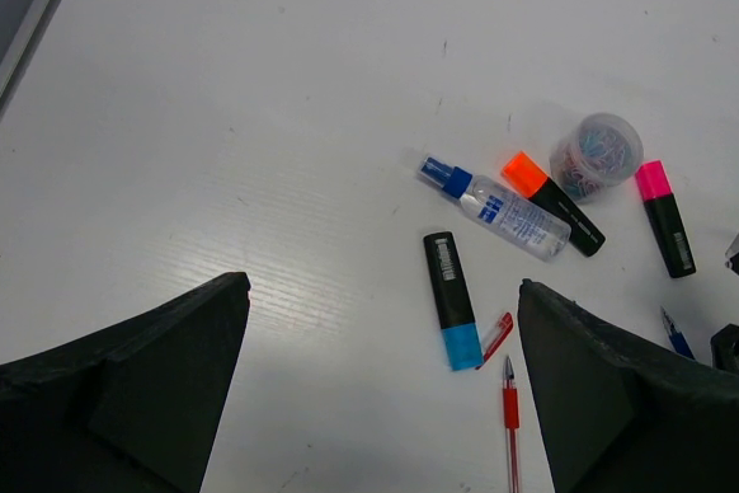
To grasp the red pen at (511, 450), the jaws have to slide right.
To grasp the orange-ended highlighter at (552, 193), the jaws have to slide right.
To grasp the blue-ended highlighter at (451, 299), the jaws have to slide right.
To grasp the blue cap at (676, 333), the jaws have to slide right.
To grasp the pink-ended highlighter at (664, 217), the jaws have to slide right.
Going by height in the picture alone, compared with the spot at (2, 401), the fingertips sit higher.
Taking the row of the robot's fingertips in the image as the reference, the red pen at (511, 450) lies below it.
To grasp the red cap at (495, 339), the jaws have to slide right.
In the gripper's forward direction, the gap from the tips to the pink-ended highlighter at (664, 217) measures 20.4cm.
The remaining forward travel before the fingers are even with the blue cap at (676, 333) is 12.3cm.
